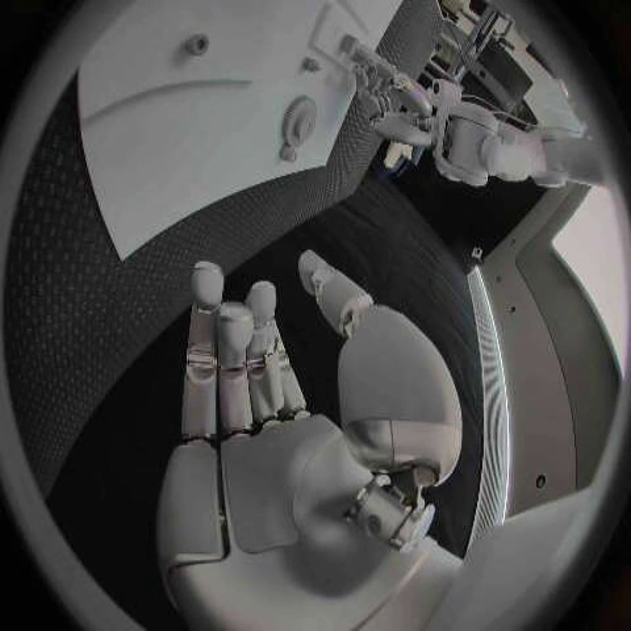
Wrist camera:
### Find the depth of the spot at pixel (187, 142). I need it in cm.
10.3

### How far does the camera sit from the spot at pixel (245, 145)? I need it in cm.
15.8

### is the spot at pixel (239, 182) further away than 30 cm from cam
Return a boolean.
False

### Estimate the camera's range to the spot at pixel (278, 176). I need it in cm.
24.8

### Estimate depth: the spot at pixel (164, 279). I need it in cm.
17.9

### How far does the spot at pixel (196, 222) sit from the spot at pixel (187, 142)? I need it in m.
0.085

